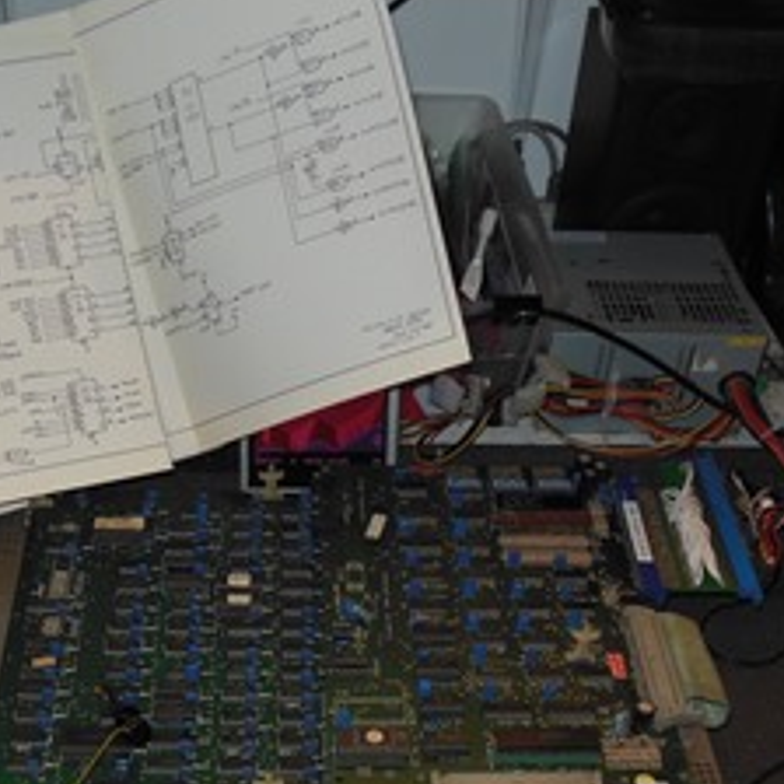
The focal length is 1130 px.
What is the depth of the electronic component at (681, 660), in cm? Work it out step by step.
Endpoints: (621, 607), (725, 723)
Real size ≈ 8.3 cm
Size in the image = √((725 - 621)² + (723 - 607)²) = 156 px
Distance = focal length × real size / size in the image = 1130 × 8.3 / 156 = 60.1 cm
